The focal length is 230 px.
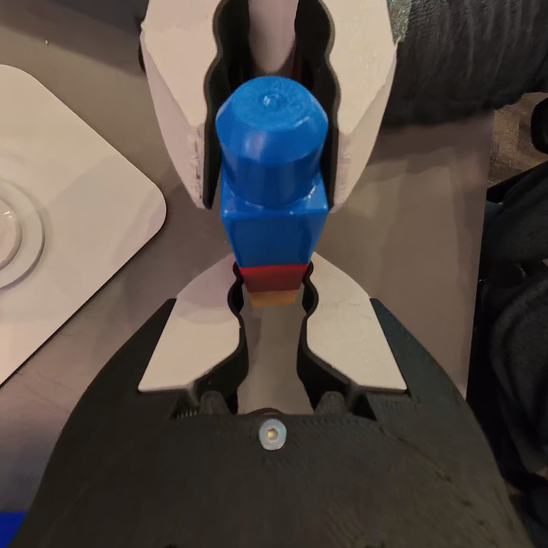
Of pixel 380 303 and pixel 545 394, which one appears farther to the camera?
pixel 545 394

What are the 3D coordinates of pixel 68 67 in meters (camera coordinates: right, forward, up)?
(-0.166, 0.185, 0.167)

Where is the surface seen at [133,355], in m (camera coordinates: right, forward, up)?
(-0.042, 0.069, -0.025)

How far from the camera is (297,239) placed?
7.6cm

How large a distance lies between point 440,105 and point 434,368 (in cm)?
29.2

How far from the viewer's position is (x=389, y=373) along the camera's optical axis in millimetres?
65

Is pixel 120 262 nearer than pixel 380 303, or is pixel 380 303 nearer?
pixel 380 303

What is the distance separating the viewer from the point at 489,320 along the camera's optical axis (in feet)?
0.97

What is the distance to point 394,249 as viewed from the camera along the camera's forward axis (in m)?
0.26

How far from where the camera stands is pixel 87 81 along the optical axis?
18.9 cm

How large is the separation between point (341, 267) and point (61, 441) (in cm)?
22.8

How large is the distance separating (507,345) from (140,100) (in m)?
0.47

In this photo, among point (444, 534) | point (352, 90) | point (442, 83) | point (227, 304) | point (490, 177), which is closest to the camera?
point (444, 534)

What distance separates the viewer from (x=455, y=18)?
18.2cm

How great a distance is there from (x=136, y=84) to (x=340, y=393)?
0.27m

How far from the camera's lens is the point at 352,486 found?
42 millimetres

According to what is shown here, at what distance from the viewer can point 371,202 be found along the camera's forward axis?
253mm

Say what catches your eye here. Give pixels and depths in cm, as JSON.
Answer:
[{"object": "red block", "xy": [271, 277], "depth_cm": 10.8}]
